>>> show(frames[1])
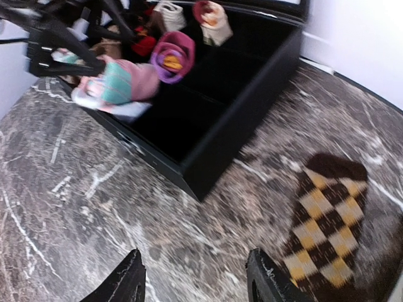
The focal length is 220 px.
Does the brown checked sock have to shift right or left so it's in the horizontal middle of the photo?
Left.
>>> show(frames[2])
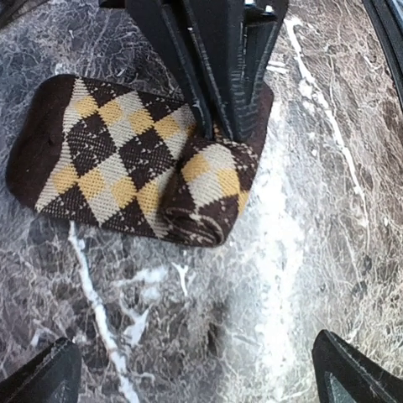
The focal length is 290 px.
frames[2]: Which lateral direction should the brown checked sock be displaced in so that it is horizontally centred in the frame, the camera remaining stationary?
Right.
